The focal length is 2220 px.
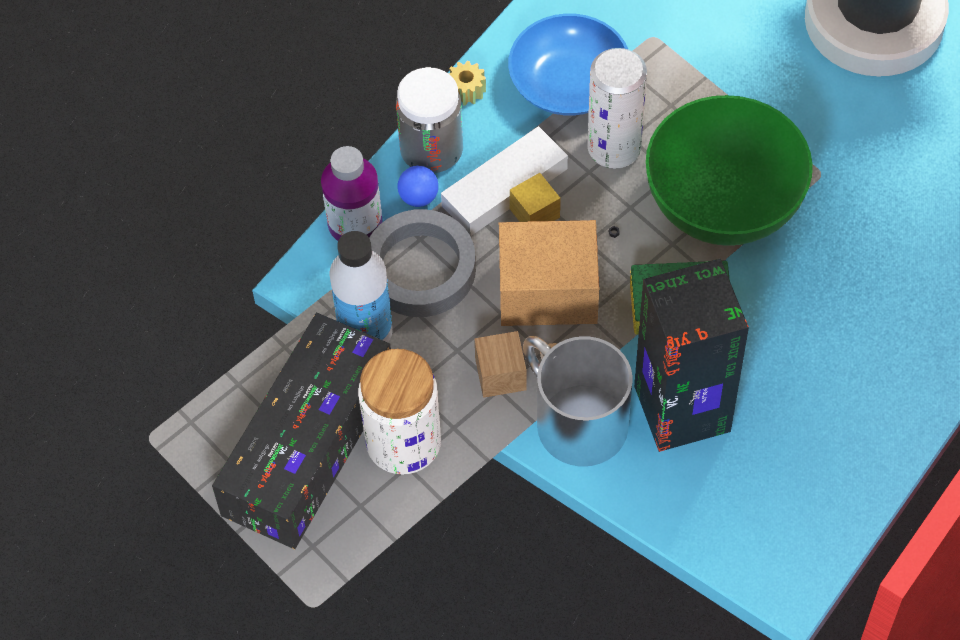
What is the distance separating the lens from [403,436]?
1.95m

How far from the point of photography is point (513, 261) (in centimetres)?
205.2

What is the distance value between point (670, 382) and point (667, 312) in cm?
7.1

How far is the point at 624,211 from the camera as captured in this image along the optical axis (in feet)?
7.07

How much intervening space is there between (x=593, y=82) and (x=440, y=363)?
29.9cm

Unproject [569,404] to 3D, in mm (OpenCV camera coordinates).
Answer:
(83, 78, 2048)

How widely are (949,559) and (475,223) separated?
55.8 centimetres

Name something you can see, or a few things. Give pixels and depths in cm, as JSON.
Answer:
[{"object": "bottle", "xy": [361, 287], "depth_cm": 198.4}]

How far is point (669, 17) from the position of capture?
2.27 m

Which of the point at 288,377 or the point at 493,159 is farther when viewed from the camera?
the point at 493,159

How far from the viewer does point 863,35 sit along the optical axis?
7.253 feet

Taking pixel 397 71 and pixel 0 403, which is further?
pixel 397 71

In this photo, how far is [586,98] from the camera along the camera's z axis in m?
2.22

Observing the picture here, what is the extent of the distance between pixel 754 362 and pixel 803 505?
15.1cm

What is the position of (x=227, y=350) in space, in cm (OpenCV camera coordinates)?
(-32.9, 4.0, 288.7)

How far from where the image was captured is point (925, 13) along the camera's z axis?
2222 mm

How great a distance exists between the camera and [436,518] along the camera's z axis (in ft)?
9.06

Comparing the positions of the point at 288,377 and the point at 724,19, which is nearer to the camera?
the point at 288,377
